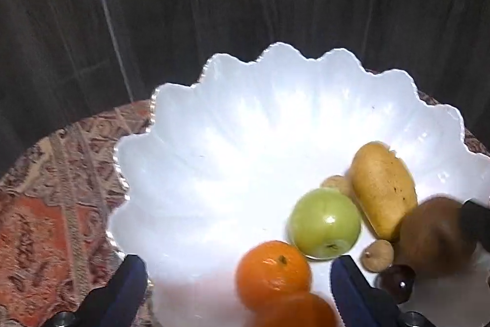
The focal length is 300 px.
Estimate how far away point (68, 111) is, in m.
0.371
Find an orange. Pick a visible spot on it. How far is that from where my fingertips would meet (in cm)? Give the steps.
Where the fingertips would meet: pixel (237, 259), depth ≈ 13.1 cm
Orange: pixel (272, 271), depth ≈ 16.4 cm
Forward = object depth - fingertip depth = 16.4 - 13.1 = 3.3 cm
Right of the fingertips ≈ 2.0 cm
Down from the fingertips ≈ 1.6 cm
Total distance = sqrt(forward^2 + right^2 + down^2) = sqrt(3.3^2 + 2.0^2 + 1.6^2) = 4.2 cm
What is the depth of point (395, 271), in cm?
17.4
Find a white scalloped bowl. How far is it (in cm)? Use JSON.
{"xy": [229, 151], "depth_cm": 25.7}
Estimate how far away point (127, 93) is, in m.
0.398
